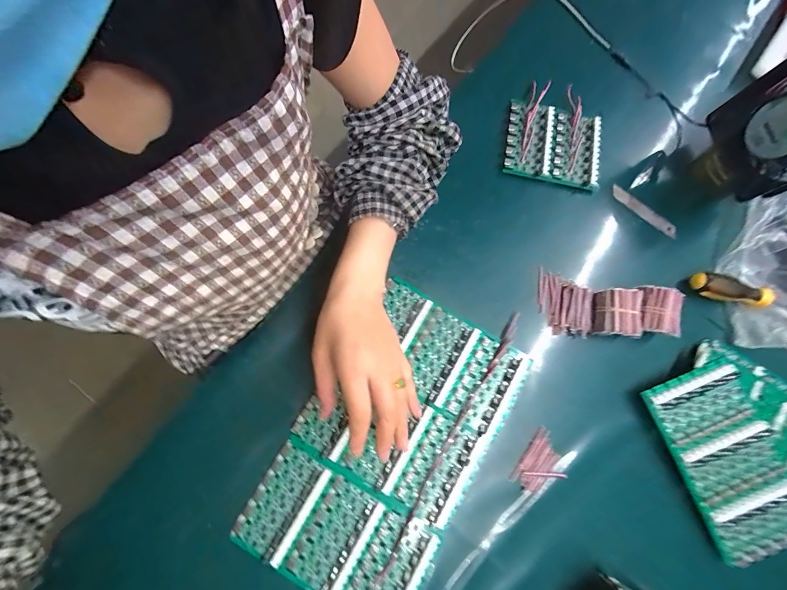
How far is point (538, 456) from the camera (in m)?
0.360
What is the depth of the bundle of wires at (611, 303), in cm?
38.5
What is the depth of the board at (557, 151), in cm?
43.4
